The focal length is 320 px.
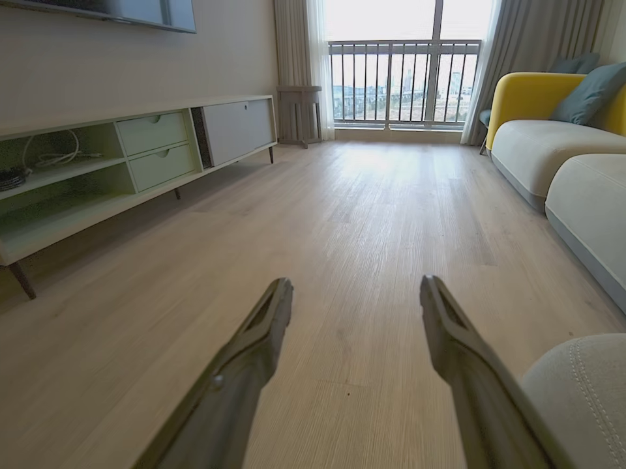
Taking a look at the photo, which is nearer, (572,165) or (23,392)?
(23,392)

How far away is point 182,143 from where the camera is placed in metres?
1.74

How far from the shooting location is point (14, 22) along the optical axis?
1.29 metres

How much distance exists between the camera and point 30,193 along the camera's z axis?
57.12 inches

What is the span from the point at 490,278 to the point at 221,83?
2.37 metres

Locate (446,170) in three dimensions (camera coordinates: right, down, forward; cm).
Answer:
(99.8, -47.6, 232.0)

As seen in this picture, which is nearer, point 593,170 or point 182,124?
point 593,170

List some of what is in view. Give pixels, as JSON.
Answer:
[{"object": "low cabinet", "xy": [98, 169]}, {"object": "balcony window", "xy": [403, 79]}]

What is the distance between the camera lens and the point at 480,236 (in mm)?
1340

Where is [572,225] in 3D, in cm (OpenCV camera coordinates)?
(95.8, -3.5, 108.1)

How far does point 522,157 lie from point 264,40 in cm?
255.3

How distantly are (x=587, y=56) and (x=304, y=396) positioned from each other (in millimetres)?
3419

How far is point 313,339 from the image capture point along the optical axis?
87.1 centimetres

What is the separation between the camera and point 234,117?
2.12m

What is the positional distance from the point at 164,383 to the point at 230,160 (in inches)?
61.91

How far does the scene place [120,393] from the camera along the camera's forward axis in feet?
2.54

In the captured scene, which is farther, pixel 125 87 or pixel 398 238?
pixel 125 87

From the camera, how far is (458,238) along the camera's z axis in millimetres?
1333
